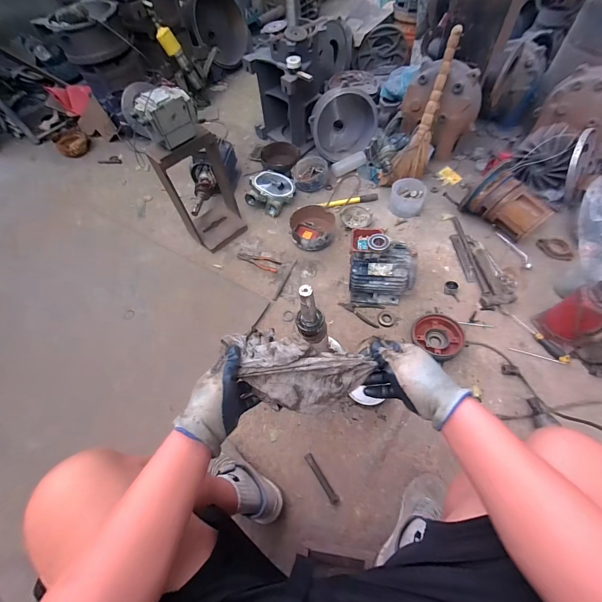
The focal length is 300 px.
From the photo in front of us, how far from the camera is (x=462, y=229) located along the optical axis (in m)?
1.363

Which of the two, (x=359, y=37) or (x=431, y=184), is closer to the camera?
(x=431, y=184)

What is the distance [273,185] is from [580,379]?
1.417 metres

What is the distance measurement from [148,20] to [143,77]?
26.5cm

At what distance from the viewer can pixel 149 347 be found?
1.134 m

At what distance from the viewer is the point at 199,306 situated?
3.942 ft

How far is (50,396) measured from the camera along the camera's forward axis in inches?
41.21

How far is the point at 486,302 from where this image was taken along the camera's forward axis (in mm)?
1112

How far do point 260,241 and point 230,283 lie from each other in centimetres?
26.2

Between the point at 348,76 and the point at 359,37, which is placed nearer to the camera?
the point at 348,76

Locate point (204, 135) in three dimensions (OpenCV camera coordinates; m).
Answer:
(-0.331, -0.567, 1.043)

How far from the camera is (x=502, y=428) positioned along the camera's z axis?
356 mm

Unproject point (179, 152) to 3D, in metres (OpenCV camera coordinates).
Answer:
(-0.412, -0.502, 1.032)

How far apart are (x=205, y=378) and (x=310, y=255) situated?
93.1cm

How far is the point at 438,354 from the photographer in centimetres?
99.9

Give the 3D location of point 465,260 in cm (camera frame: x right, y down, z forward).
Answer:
(67.3, -16.4, 124.4)

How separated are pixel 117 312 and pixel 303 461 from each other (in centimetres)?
88.9

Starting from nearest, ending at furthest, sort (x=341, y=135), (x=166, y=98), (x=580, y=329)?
(x=166, y=98) → (x=580, y=329) → (x=341, y=135)

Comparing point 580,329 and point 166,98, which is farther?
point 580,329

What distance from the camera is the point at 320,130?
1615 millimetres

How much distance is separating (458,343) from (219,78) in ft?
7.559

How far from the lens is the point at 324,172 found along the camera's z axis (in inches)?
58.10

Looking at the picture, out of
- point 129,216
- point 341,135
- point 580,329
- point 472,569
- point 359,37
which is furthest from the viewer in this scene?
point 359,37
